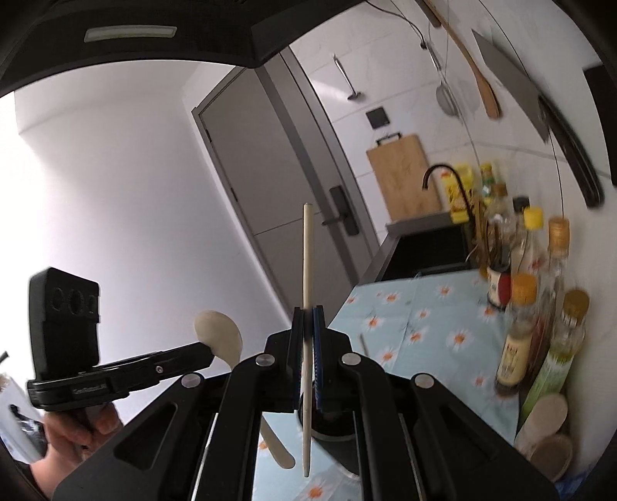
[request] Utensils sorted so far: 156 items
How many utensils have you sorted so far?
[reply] I have sorted 156 items so far.
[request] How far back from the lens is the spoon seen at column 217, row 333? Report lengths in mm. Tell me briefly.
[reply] Roughly 161mm from the viewpoint.
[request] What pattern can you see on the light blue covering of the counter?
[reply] It has a pattern of flowers on it.
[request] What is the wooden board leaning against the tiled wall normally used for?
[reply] Cutting
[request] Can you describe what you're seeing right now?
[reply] I see a tilted view of a kitchen counter with bottles along the wall, a black faucet and sink, hanging utensils, a grey door, and a hand holding a black device on the left.
